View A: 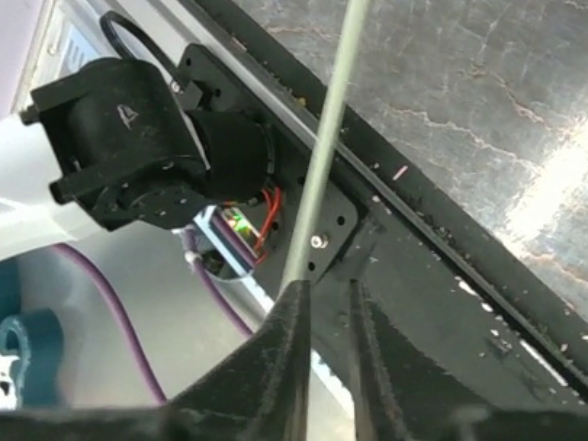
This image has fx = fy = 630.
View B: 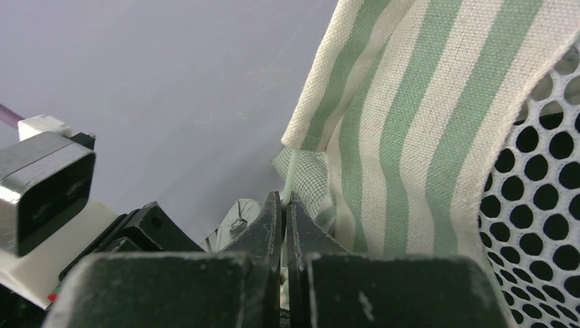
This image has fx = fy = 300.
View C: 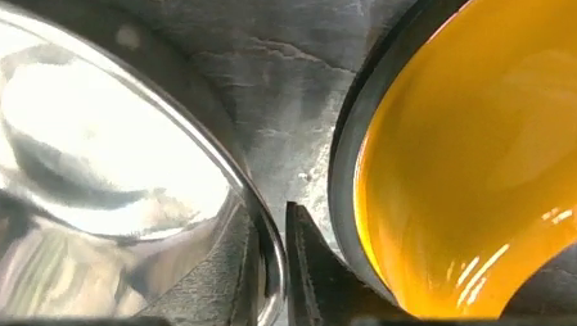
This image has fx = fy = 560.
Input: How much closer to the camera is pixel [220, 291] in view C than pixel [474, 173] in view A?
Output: 25.2 cm
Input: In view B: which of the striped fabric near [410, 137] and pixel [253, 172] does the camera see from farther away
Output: pixel [253, 172]
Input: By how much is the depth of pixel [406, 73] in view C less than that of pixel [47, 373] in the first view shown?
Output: 51.6 cm
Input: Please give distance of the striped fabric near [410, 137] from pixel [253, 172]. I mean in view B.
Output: 52.1 cm
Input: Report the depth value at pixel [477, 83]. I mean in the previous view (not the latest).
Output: 11.8 cm
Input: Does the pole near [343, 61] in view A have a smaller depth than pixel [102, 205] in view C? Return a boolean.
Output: false
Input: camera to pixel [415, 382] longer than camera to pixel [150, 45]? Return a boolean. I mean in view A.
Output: false
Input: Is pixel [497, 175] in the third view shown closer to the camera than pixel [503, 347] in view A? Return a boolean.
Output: true
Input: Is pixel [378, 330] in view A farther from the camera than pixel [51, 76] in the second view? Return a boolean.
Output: false
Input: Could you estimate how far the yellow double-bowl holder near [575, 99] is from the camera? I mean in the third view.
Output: 10.2 cm
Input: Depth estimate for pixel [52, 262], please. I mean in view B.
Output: 14.2 cm
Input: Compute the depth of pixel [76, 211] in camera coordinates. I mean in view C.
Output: 19.1 cm
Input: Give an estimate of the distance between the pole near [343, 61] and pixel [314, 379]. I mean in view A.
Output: 21.3 cm
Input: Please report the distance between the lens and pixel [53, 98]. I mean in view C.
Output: 15.9 cm
